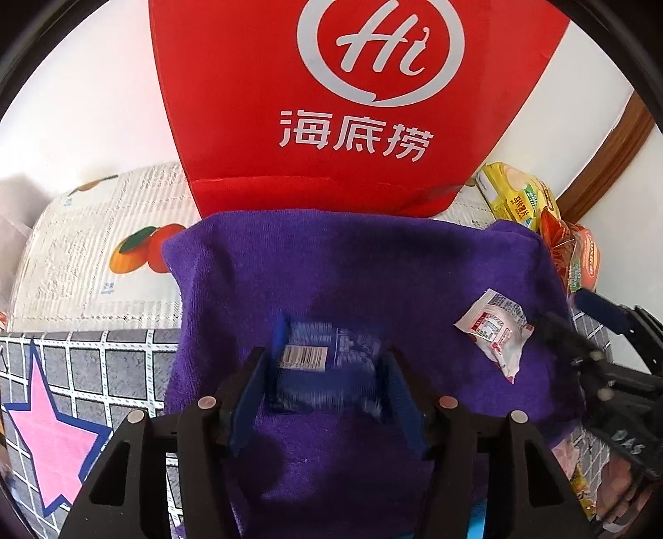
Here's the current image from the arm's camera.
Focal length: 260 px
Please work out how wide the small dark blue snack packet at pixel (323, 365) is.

46 mm.

